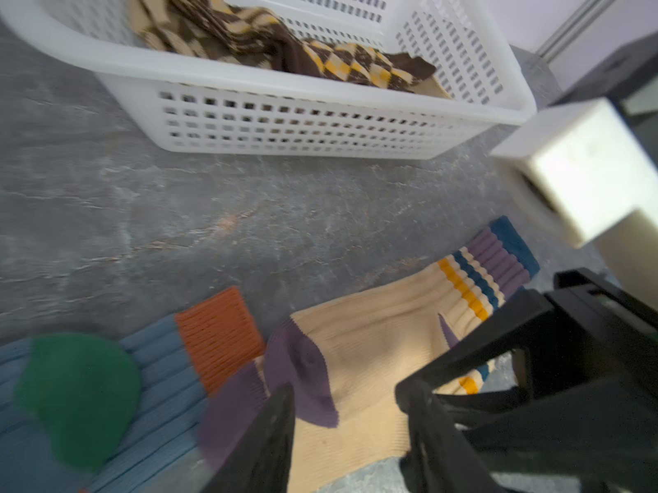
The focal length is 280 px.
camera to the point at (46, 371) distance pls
5.7in
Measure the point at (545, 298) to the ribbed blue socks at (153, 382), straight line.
7.8in
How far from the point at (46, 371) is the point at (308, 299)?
5.6in
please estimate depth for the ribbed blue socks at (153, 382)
6.5in
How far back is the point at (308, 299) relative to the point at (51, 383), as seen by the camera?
2.8in
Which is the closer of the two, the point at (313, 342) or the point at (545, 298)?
the point at (545, 298)
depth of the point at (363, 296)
9.1in
